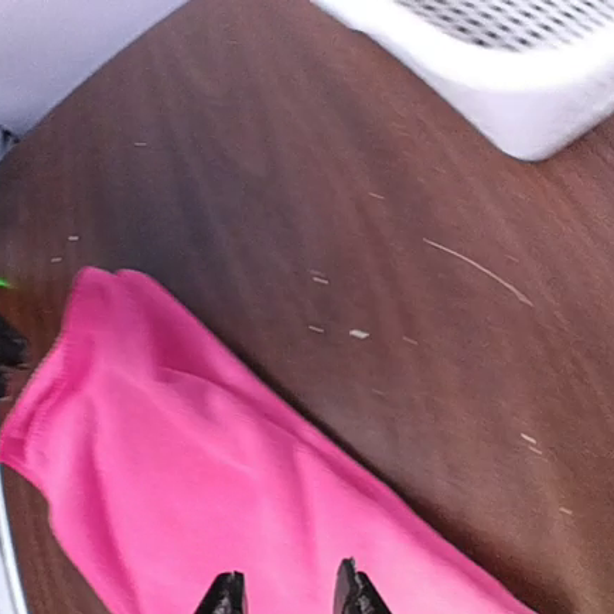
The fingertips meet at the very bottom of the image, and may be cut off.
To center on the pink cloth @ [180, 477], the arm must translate left.
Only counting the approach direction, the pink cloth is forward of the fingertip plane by 4.7 inches.
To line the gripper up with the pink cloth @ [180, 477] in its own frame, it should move 2.1 inches left and 2.7 inches down.
